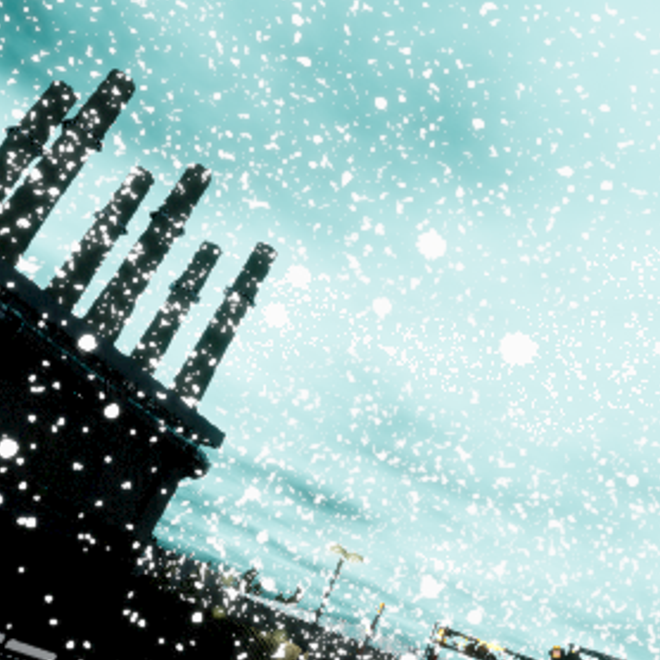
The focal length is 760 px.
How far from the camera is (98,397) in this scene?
96.0 ft

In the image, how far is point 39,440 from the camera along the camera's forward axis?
2957cm

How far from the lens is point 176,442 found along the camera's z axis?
32215mm

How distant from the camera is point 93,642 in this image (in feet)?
76.3

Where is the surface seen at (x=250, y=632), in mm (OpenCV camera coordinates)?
(-4592, 18337, 45445)

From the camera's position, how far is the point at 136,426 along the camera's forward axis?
1210 inches

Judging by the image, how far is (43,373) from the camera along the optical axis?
2940cm

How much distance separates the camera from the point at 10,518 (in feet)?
69.0

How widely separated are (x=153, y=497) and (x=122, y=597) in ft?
30.5

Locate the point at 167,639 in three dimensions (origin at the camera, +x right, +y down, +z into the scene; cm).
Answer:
(-530, 1040, 2540)

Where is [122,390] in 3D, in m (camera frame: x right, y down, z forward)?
(-8.39, 2.62, 32.08)

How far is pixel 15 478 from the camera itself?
94.5 feet

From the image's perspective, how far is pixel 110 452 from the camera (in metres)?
31.9
